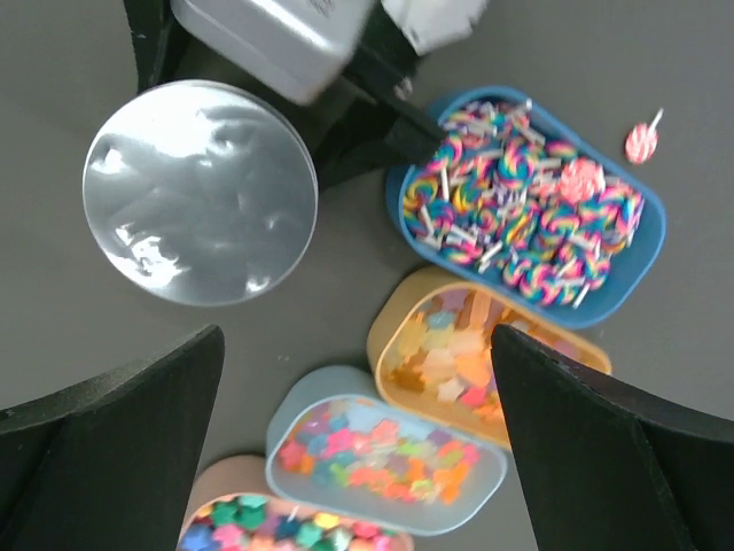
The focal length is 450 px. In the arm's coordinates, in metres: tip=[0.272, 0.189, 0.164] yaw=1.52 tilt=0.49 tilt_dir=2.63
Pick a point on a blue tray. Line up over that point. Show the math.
Blue tray: pixel (631, 264)
Spot straight below the gripper: (302, 211)
Gap right in the image ≈ 0.223 m
Gap up in the image ≈ -0.039 m
Image right, in the arm's axes = (cos(yaw), sin(yaw)) = (cos(1.52), sin(1.52)) = (0.051, 0.999)
Image up, in the arm's axes = (-sin(yaw), cos(yaw)) = (-0.999, 0.051)
Move = gap right × image right + gap up × image up = 0.223 × (0.051, 0.999) + (-0.039) × (-0.999, 0.051) = (0.050, 0.221) m
Target = tip + move = (0.272, 0.189) + (0.050, 0.221) = (0.322, 0.410) m
Distance to move = √(0.050² + 0.221²) = 0.227 m
Lined up to begin with (within 0.02 m)? 0.227 ≥ 0.02, so no
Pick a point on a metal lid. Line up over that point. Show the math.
Metal lid: pixel (202, 192)
Spot straight below the gripper: (302, 211)
Gap right in the image ≈ -0.047 m
Gap up in the image ≈ 0.040 m
Image right, in the arm's axes = (cos(yaw), sin(yaw)) = (cos(1.52), sin(1.52)) = (0.051, 0.999)
Image up, in the arm's axes = (-sin(yaw), cos(yaw)) = (-0.999, 0.051)
Move = gap right × image right + gap up × image up = -0.047 × (0.051, 0.999) + 0.040 × (-0.999, 0.051) = (-0.042, -0.045) m
Target = tip + move = (0.272, 0.189) + (-0.042, -0.045) = (0.230, 0.144) m
Distance to move = √((-0.042)² + (-0.045)²) = 0.062 m
Lined up to begin with (within 0.02 m)? 0.062 ≥ 0.02, so no
